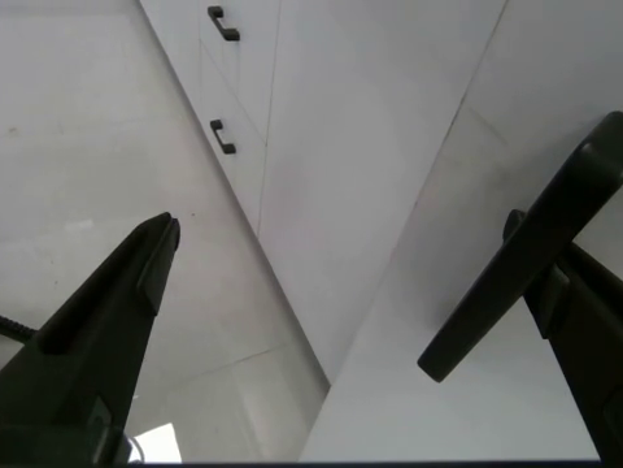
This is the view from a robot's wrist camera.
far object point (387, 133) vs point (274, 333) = point (274, 333)
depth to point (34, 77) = 47 inches
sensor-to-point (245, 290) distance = 33 inches
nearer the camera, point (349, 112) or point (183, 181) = point (349, 112)
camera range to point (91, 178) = 39 inches
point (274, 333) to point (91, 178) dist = 23 inches
